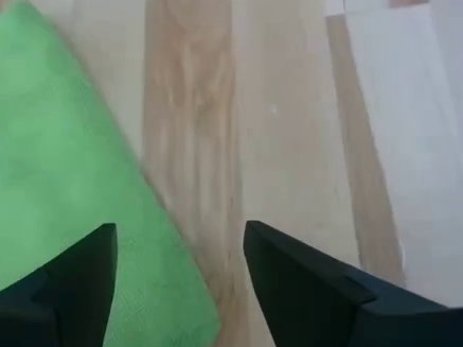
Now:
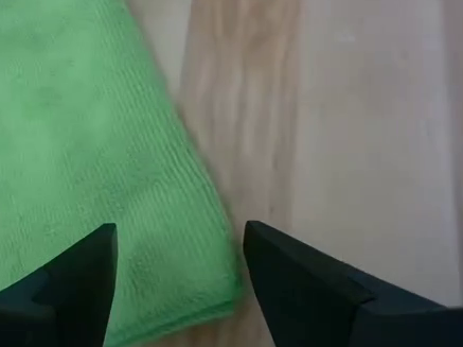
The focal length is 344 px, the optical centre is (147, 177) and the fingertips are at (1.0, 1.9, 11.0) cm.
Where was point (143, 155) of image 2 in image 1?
[121, 221]
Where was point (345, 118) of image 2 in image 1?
[277, 179]
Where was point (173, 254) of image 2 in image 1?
[158, 306]
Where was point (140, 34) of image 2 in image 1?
[103, 106]
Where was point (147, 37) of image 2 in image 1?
[110, 111]
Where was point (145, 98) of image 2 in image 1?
[118, 168]
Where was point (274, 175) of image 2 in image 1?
[229, 232]
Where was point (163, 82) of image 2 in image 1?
[130, 152]
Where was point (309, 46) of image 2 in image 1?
[245, 116]
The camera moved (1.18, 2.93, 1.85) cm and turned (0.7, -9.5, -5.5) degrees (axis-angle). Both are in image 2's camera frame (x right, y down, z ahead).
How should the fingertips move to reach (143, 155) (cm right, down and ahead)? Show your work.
Match in image 1: (121, 221)
Lens distortion: small
Corrected for the turn = (121, 221) rotated by (-0.7, 9.5, 5.5) degrees = (174, 225)
Disparity in y = 225 - 155 = 70 px
Pixels from centre = 225 - 177 = 48 px
Depth = (focal length * move down - pixels from centre * move ahead) / disparity = (344 * 2.93 - 48 * 1.85) / 70 = (1007.92 - 88.8) / 70 = 919.12 / 70 = 13.1 cm
Right of the camera = (x - centre x) * depth / focal length = (143 - 147) * 13.1 / 344 = -0.2 cm
Down from the camera = (y - centre y) * depth / focal length = (155 - 177) * 13.1 / 344 = -0.8 cm
Offset = (right, down, depth) - fingertips = (-0.2, -0.8, 13.1) - (1.0, 1.9, 11.0) = (-1.2, -2.7, 2.1) cm
Between the fingers? no
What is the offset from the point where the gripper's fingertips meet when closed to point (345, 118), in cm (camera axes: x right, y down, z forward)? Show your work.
Match in image 1: (277, 179)
Lens distortion: small
Corrected for the turn = (277, 179) rotated by (-0.7, 9.5, 5.5) degrees = (346, 200)
Disparity in y = 200 - 118 = 82 px
Pixels from centre = 200 - 177 = 23 px
Depth = (focal length * move down - pixels from centre * move ahead) / disparity = (344 * 2.93 - 23 * 1.85) / 82 = (1007.92 - 42.55) / 82 = 965.37 / 82 = 11.8 cm
Right of the camera = (x - centre x) * depth / focal length = (345 - 147) * 11.8 / 344 = 6.8 cm
Down from the camera = (y - centre y) * depth / focal length = (118 - 177) * 11.8 / 344 = -2.0 cm
Offset = (right, down, depth) - fingertips = (6.8, -2.0, 11.8) - (1.0, 1.9, 11.0) = (5.8, -3.9, 0.8) cm
Between the fingers? no
